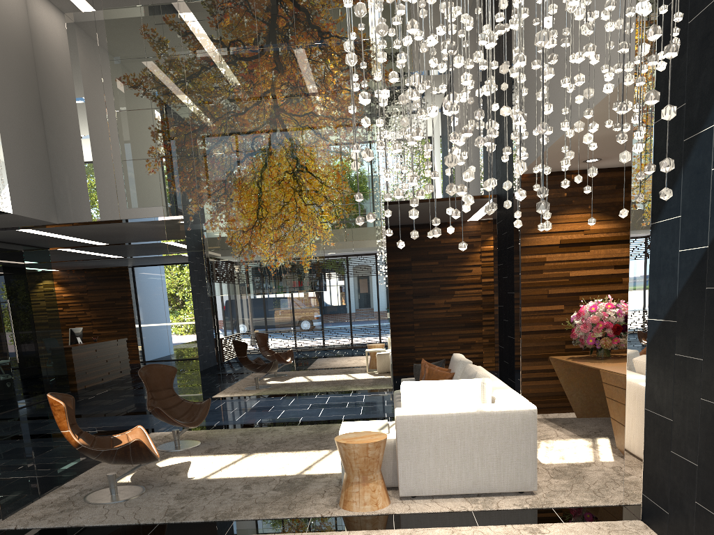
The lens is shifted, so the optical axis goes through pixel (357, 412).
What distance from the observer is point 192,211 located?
7.49m

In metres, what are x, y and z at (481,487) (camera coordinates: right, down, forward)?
(0.93, 0.56, 4.48)

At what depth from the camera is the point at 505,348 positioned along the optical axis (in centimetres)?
806

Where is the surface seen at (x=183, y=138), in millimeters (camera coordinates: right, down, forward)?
(-2113, -3338, 7331)

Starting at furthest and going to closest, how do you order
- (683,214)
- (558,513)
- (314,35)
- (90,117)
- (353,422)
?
(90,117), (314,35), (353,422), (558,513), (683,214)

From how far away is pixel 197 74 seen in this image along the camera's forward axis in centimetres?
719

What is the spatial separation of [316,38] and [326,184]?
1.64 meters

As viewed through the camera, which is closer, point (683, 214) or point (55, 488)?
point (683, 214)

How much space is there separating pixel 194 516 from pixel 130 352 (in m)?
14.6

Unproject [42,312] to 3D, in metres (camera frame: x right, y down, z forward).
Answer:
(-5.83, -1.85, 11.16)

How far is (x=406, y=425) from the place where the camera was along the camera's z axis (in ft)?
14.5

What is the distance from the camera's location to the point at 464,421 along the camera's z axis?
4.39 meters

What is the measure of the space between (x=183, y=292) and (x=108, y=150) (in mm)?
9535

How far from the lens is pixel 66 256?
43.4ft

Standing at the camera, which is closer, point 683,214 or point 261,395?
point 683,214

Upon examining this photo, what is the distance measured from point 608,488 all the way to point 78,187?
310 inches

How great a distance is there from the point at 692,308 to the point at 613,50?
2.05m

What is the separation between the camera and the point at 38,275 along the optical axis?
36.3 ft

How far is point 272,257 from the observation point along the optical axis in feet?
24.8

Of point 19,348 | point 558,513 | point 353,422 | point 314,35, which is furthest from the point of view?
point 19,348

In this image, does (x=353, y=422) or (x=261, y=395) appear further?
(x=261, y=395)

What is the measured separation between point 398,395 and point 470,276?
17.3 feet

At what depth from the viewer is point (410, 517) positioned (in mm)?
4216
